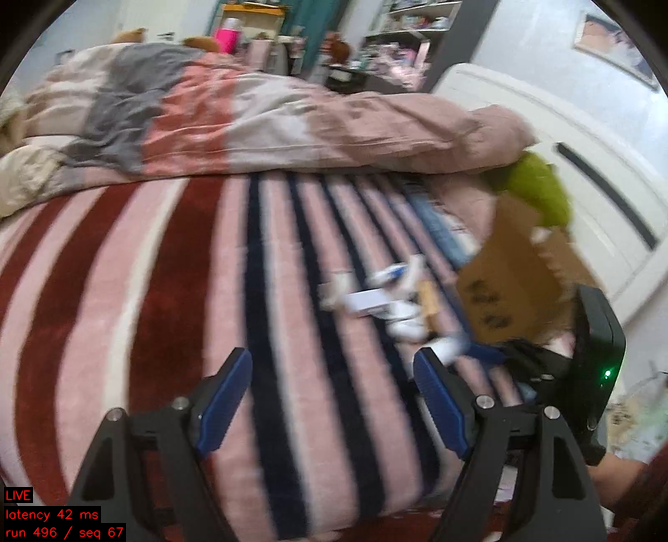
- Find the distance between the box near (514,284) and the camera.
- 25.9 cm
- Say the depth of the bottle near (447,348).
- 25.8 cm
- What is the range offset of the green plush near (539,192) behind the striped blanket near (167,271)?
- 30.6 cm
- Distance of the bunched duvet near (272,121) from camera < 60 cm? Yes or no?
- yes
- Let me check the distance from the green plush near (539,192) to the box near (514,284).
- 54.4 cm
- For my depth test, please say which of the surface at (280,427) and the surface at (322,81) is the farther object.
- the surface at (322,81)
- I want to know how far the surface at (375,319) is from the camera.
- 28.6 cm
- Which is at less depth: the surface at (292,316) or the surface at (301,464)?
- the surface at (301,464)
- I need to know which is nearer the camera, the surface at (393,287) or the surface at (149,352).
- the surface at (149,352)
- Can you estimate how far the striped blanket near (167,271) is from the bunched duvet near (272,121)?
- 32.7 cm
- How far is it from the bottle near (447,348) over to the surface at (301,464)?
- 19.2 cm
